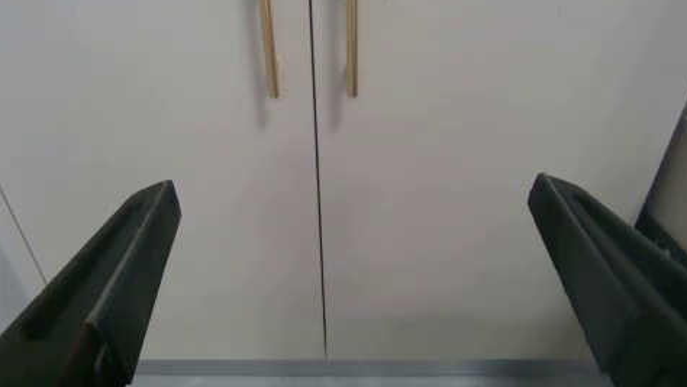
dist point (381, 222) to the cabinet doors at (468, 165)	124 mm
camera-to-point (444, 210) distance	586 mm
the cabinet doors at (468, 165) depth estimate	551 mm
